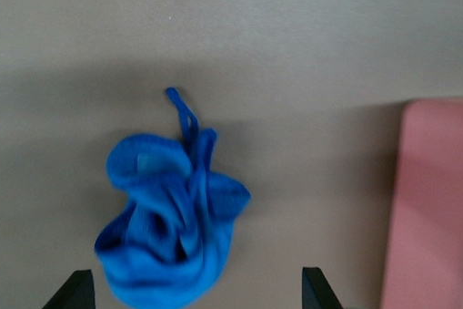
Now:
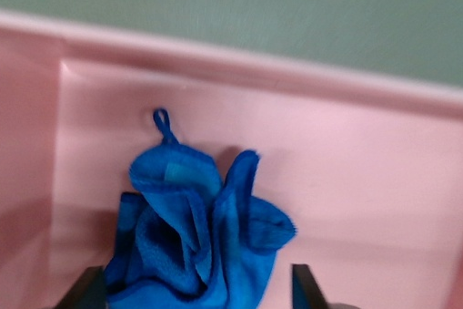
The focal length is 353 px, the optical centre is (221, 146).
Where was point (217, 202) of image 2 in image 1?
moved
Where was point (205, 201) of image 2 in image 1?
moved
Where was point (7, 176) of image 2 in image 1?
[433, 217]
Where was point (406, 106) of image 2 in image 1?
out of view
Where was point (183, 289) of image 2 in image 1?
moved
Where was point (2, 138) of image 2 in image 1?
[442, 189]
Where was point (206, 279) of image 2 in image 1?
moved
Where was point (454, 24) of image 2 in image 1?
out of view
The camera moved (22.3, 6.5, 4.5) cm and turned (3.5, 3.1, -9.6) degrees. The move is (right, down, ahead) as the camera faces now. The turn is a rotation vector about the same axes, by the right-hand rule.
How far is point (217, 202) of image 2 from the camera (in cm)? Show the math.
Match in image 1: it moved, so can't triangulate
Estimated depth ~ 20.7 cm
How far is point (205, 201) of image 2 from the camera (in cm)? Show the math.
Match in image 1: it moved, so can't triangulate
Estimated depth ~ 20.7 cm
